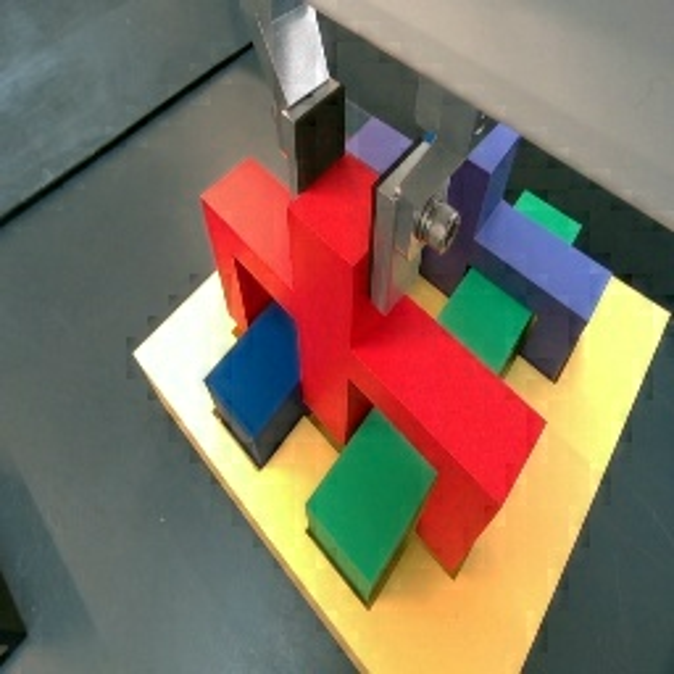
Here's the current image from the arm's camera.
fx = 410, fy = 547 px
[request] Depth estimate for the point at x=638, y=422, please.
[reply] 27.0cm
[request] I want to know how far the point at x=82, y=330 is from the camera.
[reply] 31.9cm
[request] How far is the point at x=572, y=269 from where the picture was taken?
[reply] 20.6cm
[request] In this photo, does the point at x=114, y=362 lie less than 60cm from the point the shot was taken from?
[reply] Yes
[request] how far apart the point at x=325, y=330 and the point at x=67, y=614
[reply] 20.6cm
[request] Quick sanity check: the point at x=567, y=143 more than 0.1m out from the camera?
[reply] No
